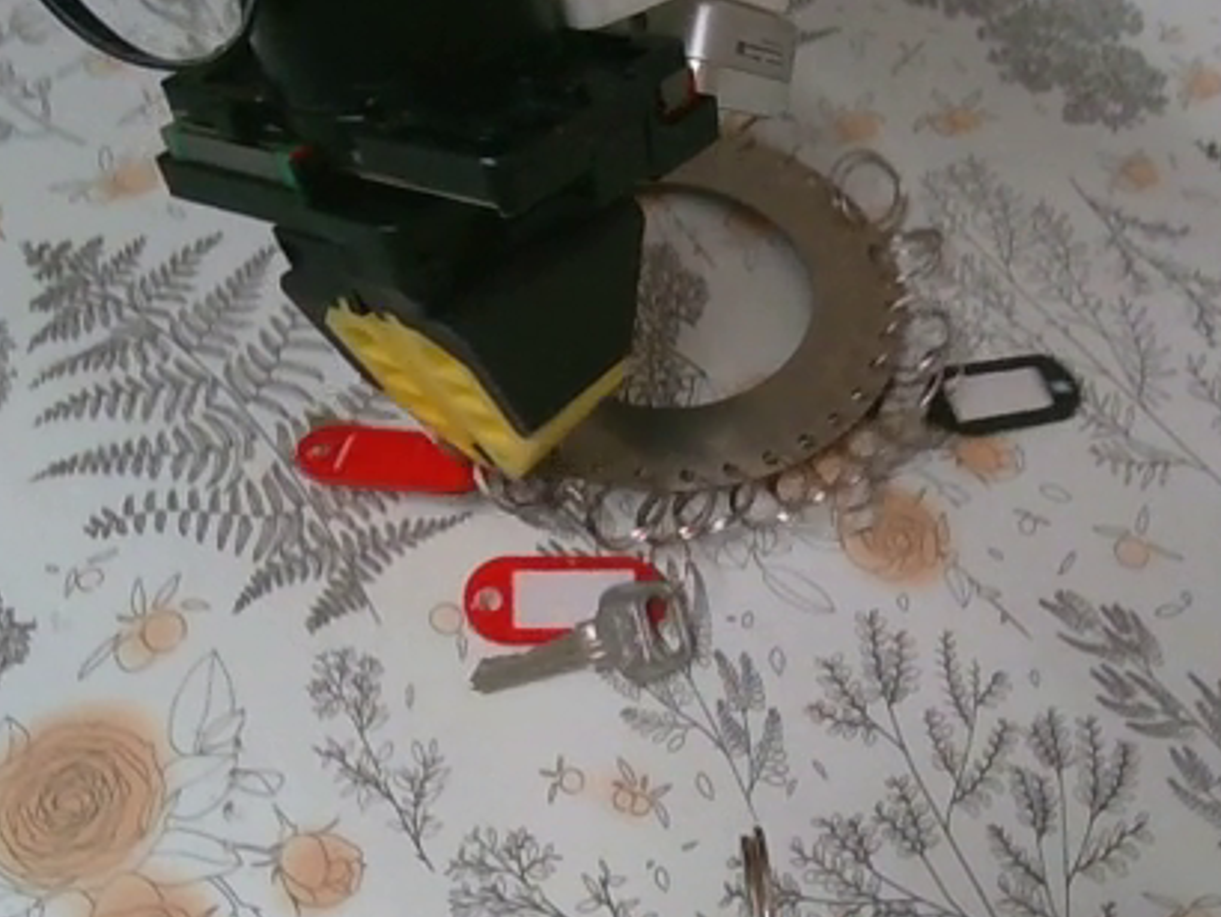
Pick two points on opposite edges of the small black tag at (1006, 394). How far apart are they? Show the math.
Physical size ≈ 4.4 cm
Opposite edges: (931, 406), (1079, 384)
Apparent size = sqrt((1079 - 931)^2 + (406 - 384)^2) = 150 px
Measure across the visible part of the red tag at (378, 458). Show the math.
Physical size ≈ 4.4 cm
Opposite edges: (296, 450), (471, 468)
Apparent size = sqrt((471 - 296)^2 + (468 - 450)^2) = 176 px
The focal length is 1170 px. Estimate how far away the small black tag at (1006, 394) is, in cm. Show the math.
Distance from the camera = focal length * physical size / apparent size = 1170 * 4.4 / 150 = 34.3 cm
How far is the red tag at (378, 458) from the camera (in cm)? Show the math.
Distance from the camera = focal length * physical size / apparent size = 1170 * 4.4 / 176 = 29.2 cm
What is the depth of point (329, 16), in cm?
19.3
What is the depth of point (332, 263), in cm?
22.7
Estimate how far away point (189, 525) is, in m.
0.291
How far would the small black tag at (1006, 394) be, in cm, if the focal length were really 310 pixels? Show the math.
Distance from the camera = focal length * physical size / apparent size = 310 * 4.4 / 150 = 9.1 cm
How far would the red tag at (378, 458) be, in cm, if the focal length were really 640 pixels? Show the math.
Distance from the camera = focal length * physical size / apparent size = 640 * 4.4 / 176 = 16.0 cm
